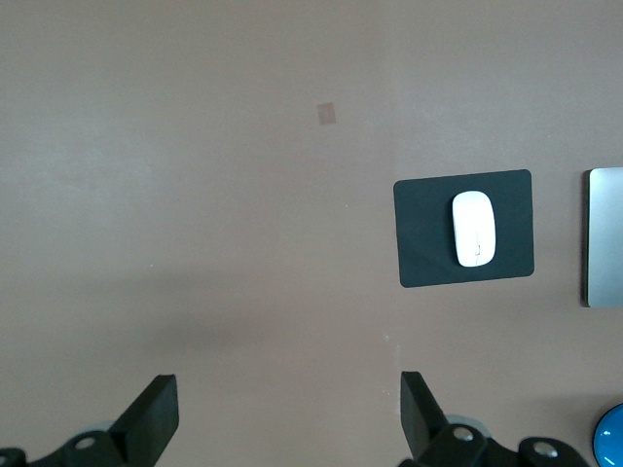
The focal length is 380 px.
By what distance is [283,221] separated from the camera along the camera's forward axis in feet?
1.847

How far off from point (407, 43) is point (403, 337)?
435mm

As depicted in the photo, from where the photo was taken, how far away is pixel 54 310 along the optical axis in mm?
576

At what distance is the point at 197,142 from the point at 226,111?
0.062 m

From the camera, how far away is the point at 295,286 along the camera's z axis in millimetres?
574

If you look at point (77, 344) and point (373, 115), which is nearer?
point (373, 115)

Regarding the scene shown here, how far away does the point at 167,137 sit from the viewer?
54.8 centimetres

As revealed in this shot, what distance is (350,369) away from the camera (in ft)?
1.934

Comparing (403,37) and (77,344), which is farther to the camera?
(77,344)

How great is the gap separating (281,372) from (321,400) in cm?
7.8

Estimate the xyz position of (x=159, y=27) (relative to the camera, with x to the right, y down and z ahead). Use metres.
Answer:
(-0.220, -0.298, 0.530)

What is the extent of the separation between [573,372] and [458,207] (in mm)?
329

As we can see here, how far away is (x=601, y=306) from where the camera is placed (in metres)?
0.576

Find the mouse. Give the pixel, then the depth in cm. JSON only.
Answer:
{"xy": [474, 229], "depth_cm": 54.7}

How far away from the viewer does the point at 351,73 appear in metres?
0.539

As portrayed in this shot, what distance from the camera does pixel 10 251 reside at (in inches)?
22.23

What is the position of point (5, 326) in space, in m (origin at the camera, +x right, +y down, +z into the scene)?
(-0.477, 0.137, 0.578)
